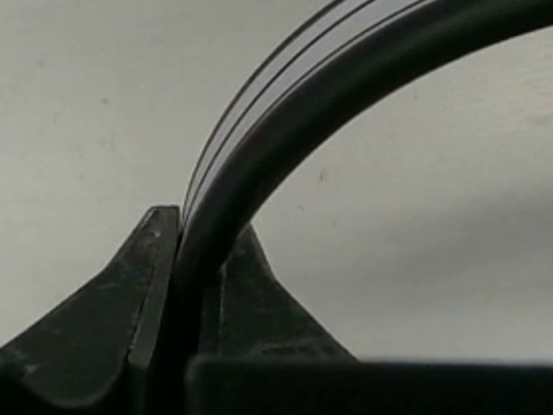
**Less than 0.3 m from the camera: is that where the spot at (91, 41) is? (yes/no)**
no

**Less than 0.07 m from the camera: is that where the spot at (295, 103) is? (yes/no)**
no

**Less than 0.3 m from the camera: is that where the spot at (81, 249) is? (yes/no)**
no

